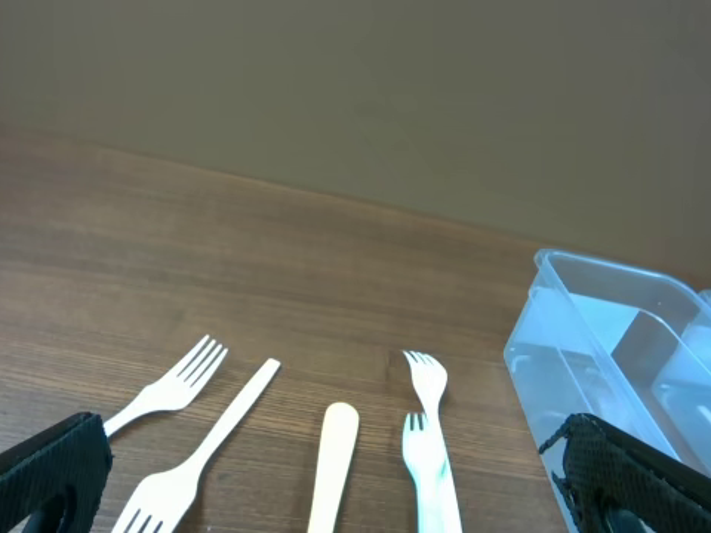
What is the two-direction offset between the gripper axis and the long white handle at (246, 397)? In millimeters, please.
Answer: left by 60mm, then down by 141mm
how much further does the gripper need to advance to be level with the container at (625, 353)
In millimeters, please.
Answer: about 270mm
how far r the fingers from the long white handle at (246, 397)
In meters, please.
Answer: about 0.231m
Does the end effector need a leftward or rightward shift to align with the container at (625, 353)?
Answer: right
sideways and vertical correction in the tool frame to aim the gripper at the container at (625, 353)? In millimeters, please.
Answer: right by 250mm, then down by 177mm
